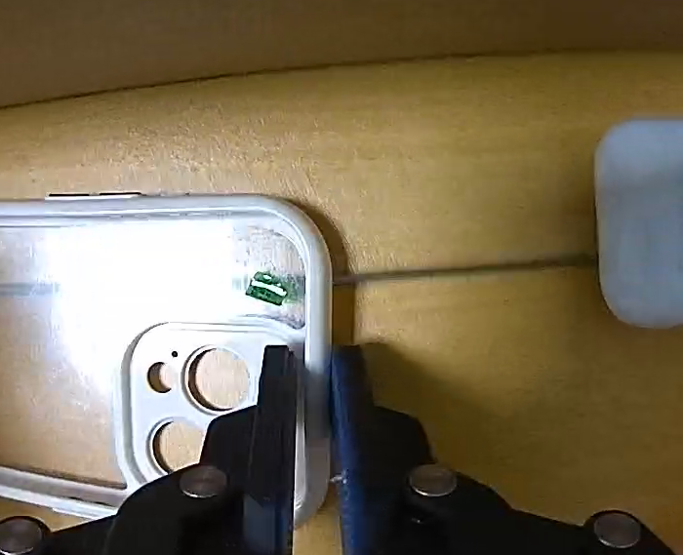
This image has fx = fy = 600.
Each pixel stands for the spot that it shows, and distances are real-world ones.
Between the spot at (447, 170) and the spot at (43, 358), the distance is 11cm.
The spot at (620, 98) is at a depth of 14cm.
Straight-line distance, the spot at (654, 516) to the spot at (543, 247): 8cm.
